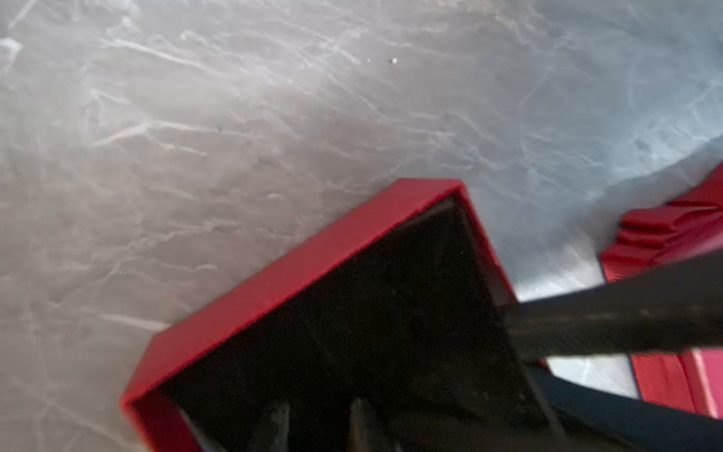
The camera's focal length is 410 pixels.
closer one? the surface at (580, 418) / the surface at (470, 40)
the surface at (580, 418)
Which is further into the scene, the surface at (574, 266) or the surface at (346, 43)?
the surface at (574, 266)
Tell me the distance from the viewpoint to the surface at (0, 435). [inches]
3.8 inches
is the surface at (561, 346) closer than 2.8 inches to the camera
no
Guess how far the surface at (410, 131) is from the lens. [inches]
4.9 inches
